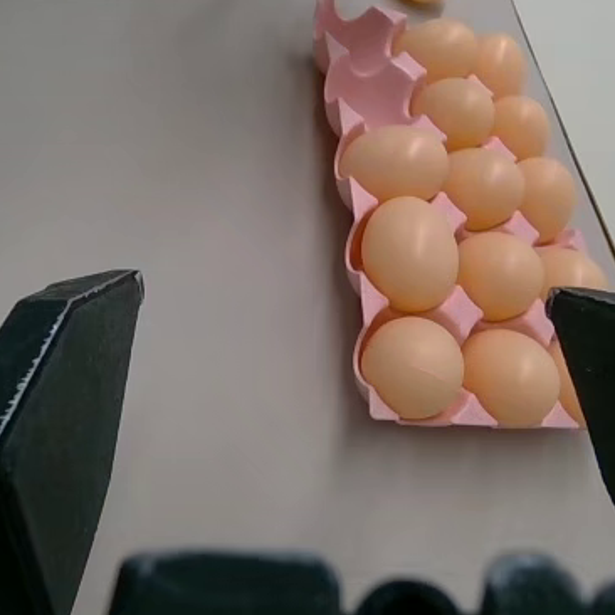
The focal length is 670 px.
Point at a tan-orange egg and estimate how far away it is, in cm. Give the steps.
Pixel: (410, 358)
Edge pixels: (378, 328), (452, 402)
Size in the image = √((452 − 378)² + (402 − 328)²) = 105 px
True size ≈ 3.7 cm
Distance from the camera = focal length × true size ÷ size in the image = 670 × 3.7 ÷ 105 = 23.6 cm
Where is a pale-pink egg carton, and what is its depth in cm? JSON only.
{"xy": [370, 81], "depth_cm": 32.9}
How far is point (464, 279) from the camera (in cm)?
27.8
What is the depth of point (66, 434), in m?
0.070
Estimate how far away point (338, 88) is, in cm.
31.7
